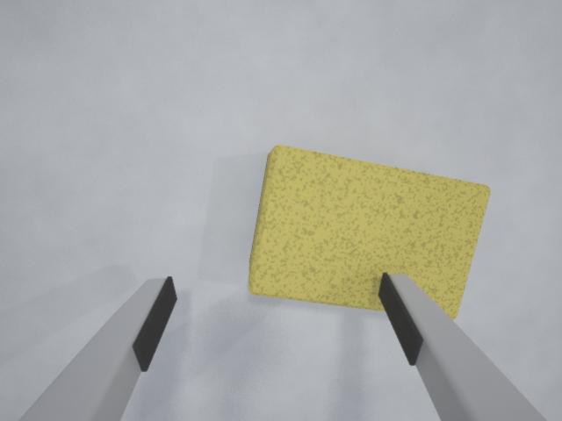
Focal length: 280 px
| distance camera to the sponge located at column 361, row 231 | 113 millimeters |
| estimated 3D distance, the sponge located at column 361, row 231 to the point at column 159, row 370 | 130 millimeters |
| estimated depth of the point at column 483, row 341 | 166 millimeters |
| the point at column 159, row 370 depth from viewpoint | 149 millimeters |
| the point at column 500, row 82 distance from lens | 146 millimeters |
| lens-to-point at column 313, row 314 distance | 153 millimeters |
